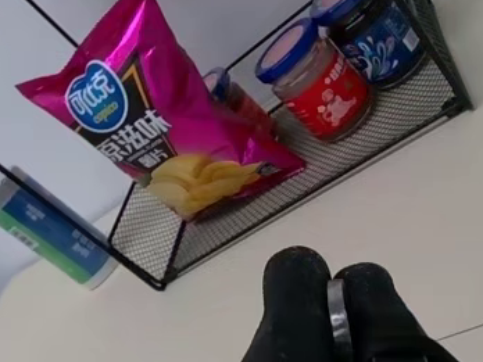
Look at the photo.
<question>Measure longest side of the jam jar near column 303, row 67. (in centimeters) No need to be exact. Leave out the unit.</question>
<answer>9</answer>
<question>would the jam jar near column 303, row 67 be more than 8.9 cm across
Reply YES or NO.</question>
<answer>NO</answer>
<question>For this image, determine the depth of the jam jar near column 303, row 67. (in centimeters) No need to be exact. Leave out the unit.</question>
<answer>39</answer>
